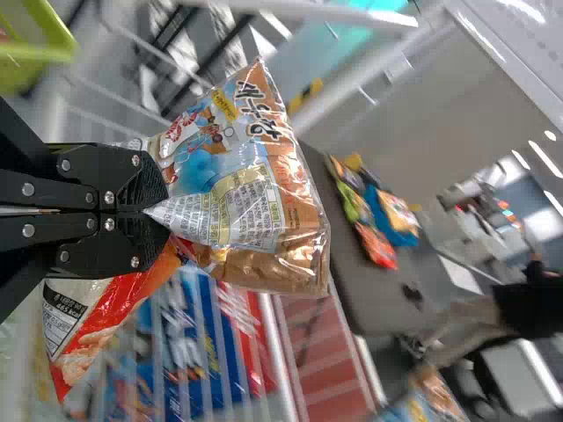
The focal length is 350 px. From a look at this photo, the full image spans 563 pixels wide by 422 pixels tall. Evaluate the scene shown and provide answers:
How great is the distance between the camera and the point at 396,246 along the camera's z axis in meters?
1.510

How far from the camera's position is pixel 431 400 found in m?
0.262

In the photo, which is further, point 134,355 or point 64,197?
point 134,355

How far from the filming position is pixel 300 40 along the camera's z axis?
2.079 meters

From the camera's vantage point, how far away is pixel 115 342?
37.9 cm

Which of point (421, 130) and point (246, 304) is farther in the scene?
point (421, 130)

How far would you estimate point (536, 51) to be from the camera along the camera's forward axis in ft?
0.982

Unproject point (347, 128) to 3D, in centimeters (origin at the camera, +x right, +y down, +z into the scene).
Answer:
(30.2, -39.5, 170.2)

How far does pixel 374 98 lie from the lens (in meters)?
1.606

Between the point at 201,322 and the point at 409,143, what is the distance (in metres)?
1.566

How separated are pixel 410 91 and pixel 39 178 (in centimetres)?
166.5

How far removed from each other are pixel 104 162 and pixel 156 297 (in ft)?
0.977

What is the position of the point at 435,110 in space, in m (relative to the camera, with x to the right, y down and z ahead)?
(0.690, -0.454, 1.582)

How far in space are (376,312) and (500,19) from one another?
891 millimetres

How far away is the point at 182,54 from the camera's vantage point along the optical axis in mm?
2545

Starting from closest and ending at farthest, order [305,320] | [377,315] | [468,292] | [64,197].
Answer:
[64,197]
[305,320]
[377,315]
[468,292]

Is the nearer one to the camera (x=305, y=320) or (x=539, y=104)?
(x=539, y=104)

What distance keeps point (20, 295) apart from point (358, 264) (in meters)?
1.104

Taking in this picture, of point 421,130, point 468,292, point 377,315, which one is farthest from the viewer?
point 468,292

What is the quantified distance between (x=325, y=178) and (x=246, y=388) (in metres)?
1.018

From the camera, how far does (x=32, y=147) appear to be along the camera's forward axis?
10.0 centimetres

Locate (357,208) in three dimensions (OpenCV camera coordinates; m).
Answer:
(0.270, -0.001, 1.300)

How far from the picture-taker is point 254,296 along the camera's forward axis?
16.87 inches
